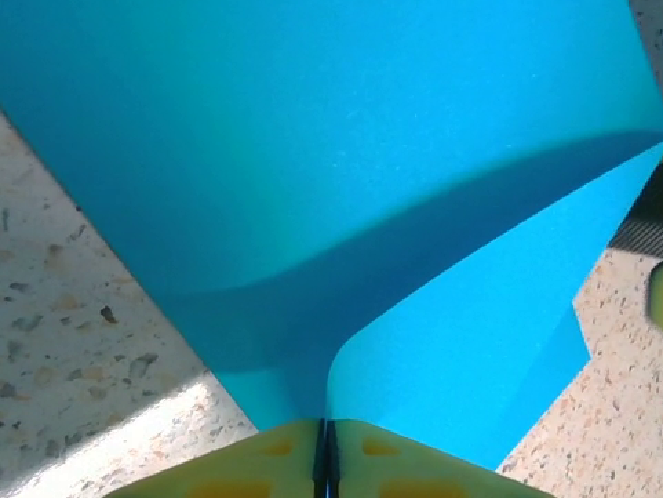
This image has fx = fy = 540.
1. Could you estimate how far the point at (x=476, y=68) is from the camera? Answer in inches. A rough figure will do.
5 in
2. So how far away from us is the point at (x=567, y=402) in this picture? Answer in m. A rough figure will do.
0.18 m
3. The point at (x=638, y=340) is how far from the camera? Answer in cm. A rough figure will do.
20 cm
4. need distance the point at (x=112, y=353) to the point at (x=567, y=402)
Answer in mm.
147 mm
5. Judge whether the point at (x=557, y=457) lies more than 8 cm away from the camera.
yes
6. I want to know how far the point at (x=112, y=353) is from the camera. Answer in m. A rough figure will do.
0.10 m
